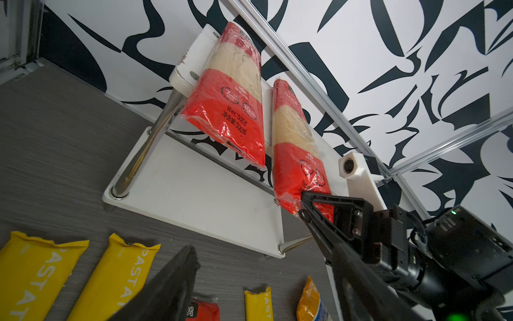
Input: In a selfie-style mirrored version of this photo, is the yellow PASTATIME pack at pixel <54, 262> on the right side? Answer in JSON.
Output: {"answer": "yes"}
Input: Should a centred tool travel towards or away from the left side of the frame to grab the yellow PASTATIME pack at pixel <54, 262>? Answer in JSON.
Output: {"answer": "towards"}
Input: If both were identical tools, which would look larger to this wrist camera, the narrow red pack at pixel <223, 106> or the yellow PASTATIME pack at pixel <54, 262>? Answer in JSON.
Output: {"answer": "the narrow red pack"}
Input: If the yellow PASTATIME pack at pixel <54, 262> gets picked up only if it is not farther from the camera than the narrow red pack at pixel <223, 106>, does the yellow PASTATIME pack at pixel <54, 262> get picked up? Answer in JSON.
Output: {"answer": "no"}
